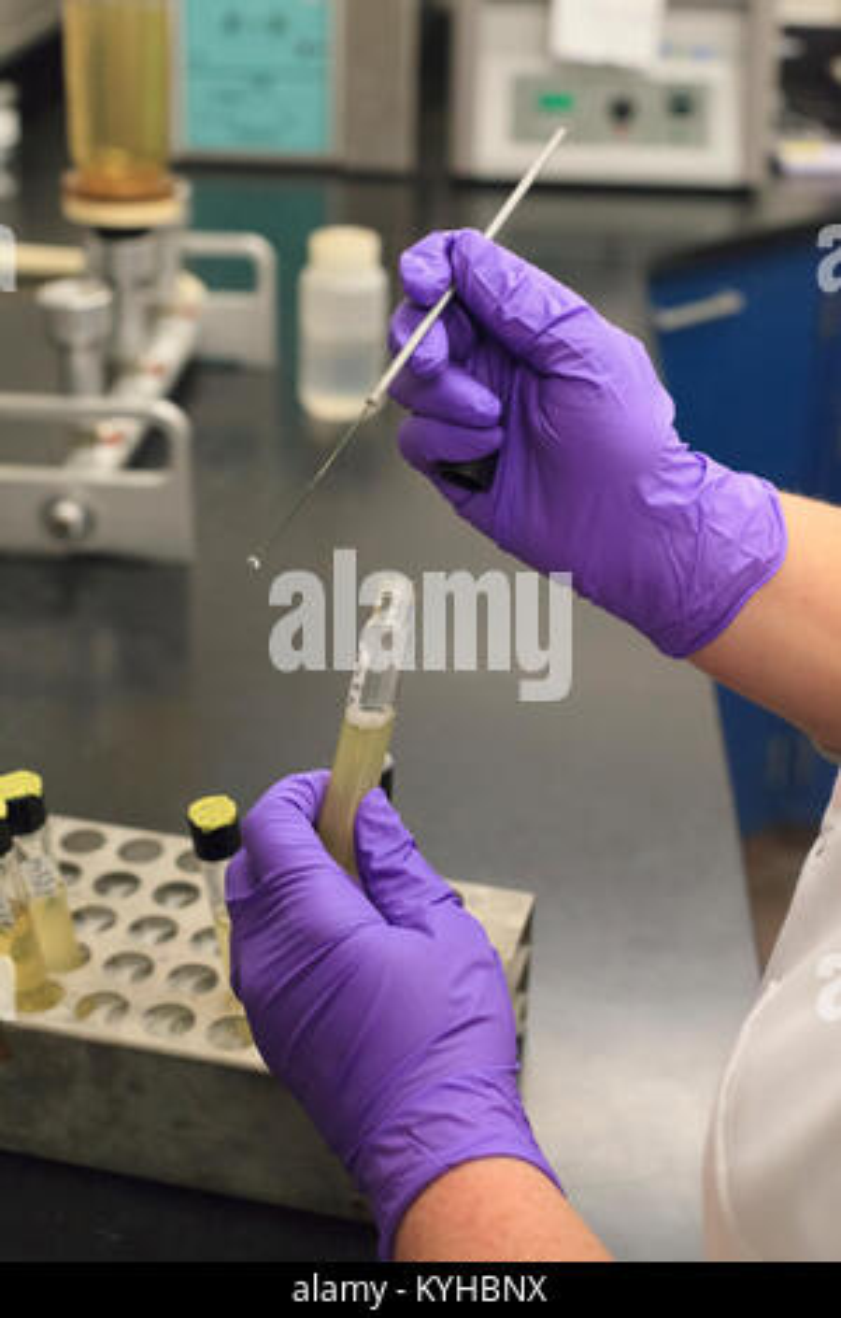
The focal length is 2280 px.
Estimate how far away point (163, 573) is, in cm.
129.5
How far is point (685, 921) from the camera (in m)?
1.018
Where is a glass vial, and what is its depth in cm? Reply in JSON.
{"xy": [343, 321], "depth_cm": 150.3}
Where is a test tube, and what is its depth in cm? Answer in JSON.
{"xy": [368, 716], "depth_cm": 88.3}
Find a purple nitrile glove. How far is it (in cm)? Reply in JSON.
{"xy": [374, 999], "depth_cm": 84.9}
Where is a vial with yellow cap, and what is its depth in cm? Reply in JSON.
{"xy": [214, 859], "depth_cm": 90.7}
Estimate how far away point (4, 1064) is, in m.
0.894
